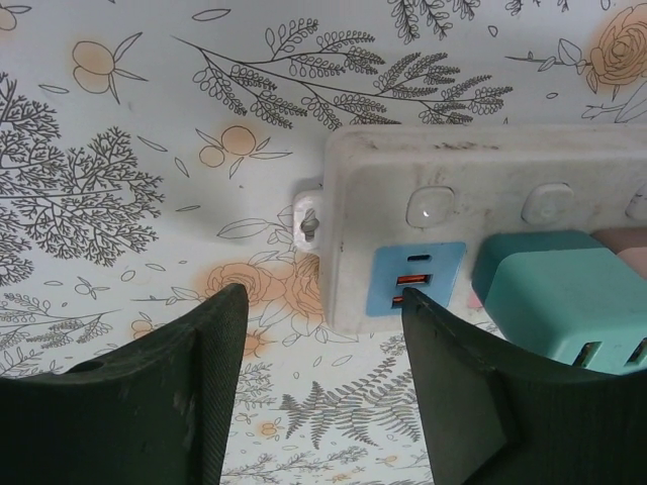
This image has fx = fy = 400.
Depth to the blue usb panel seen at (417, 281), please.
Depth: 14.7 centimetres.
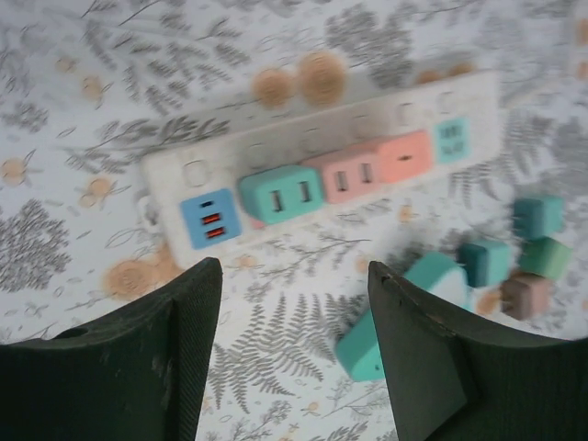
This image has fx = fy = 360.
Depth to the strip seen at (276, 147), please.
Depth: 24.6 centimetres.
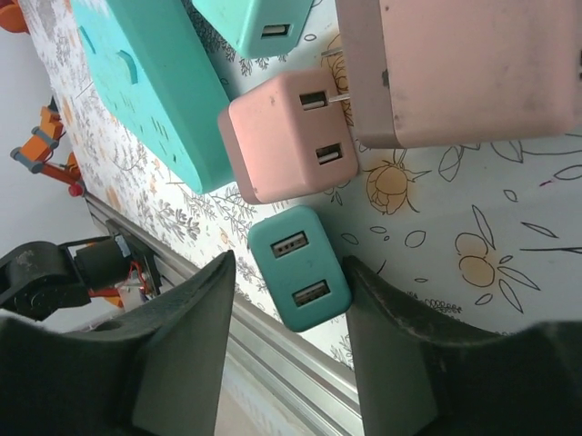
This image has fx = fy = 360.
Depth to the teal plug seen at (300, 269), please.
Depth: 12.9 centimetres.
